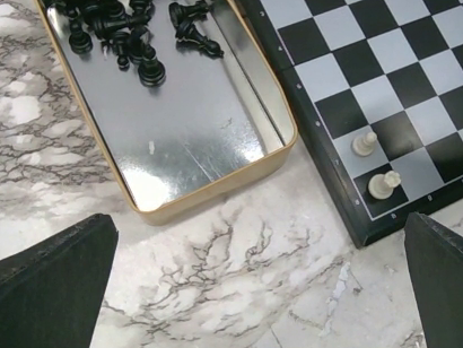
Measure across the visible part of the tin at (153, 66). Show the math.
Real span ~ 13.2 cm
Opposite edges: (79, 101), (246, 23)
Span in pixels = sqrt((246 - 79)**2 + (101 - 23)**2) = 184 px
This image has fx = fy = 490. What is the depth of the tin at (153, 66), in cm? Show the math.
Distance = focal length * real span / span in pixels = 490 * 13.2 / 184 = 35.2 cm
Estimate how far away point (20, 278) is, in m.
0.094
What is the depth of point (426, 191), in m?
0.357
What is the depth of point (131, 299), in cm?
32.1
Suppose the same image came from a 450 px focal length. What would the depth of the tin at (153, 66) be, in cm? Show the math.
Distance = focal length * real span / span in pixels = 450 * 13.2 / 184 = 32.3 cm
